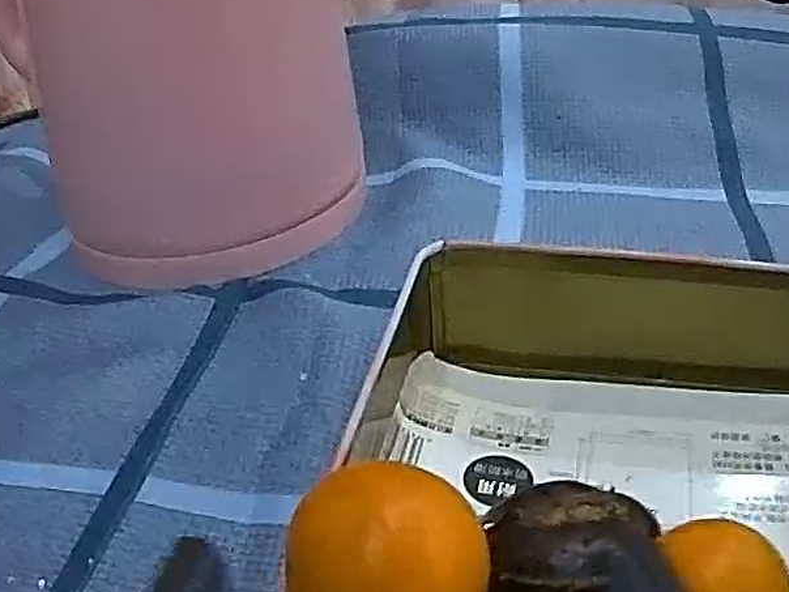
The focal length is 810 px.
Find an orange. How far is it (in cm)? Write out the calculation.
Location: (386, 546)
Opposite edges: (286, 582), (487, 582)
Size in pixels = 487 − 286 = 201 px
Physical size ≈ 3.1 cm
Depth = focal length × physical size ÷ size in pixels = 810 × 3.1 ÷ 201 = 12.5 cm
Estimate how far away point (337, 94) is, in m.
0.32
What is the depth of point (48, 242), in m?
0.34
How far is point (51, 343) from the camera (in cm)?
27.9
